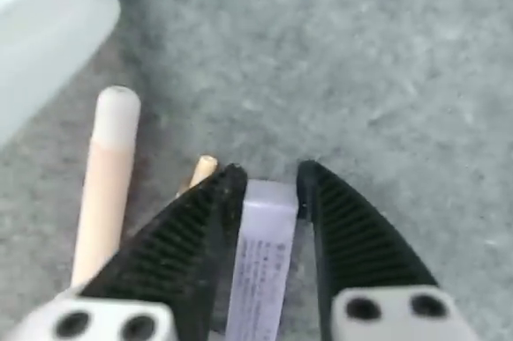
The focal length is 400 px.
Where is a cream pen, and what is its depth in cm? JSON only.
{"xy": [110, 174], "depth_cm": 11.8}
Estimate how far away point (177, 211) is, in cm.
10.4
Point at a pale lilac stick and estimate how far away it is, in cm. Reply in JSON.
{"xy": [260, 263], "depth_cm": 12.0}
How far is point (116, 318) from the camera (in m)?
0.071
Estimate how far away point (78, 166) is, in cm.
12.6
